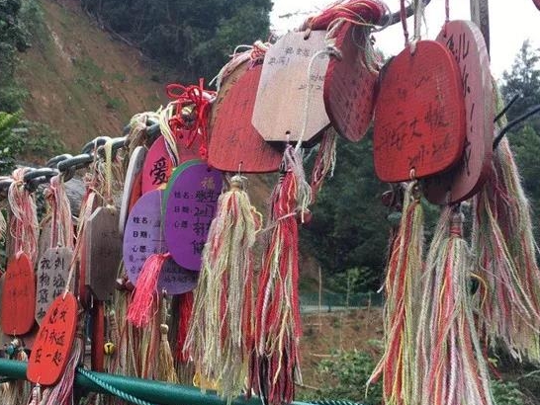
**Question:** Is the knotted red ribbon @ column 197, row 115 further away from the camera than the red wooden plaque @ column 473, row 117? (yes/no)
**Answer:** yes

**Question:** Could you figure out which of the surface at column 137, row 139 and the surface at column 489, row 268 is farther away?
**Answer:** the surface at column 137, row 139

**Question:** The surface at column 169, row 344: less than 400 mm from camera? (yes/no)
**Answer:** no

